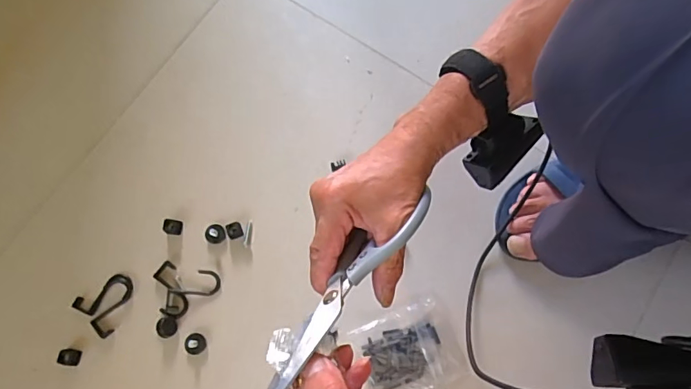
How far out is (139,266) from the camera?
20.45 inches

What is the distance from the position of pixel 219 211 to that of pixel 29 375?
9.51 inches

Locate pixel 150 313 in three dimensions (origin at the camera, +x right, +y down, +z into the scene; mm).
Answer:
(-202, 125, 510)

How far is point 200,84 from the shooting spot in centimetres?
57.1

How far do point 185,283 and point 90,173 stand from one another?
0.506 feet

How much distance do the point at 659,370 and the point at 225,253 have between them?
400 mm

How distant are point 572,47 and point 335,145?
1.257 feet

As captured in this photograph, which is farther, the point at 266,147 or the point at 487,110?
the point at 266,147

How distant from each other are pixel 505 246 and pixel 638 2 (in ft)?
1.24

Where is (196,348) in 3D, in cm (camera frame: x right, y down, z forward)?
(-15.0, 15.5, 48.9)

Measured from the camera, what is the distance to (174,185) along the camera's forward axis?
536mm

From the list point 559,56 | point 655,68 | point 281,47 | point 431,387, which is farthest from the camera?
point 281,47

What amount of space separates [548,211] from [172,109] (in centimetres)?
42.3

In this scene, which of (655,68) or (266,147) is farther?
(266,147)

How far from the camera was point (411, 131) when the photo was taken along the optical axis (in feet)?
1.20

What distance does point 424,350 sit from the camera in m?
0.48

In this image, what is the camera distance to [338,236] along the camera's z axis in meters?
0.35

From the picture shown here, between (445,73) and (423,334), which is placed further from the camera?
(423,334)

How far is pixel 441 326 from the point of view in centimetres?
49.2

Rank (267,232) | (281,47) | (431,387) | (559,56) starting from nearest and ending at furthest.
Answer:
(559,56) < (431,387) < (267,232) < (281,47)

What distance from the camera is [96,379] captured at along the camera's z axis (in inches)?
19.31

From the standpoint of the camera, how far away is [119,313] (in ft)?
1.67

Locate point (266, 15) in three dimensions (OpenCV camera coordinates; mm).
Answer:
(-94, -214, 594)
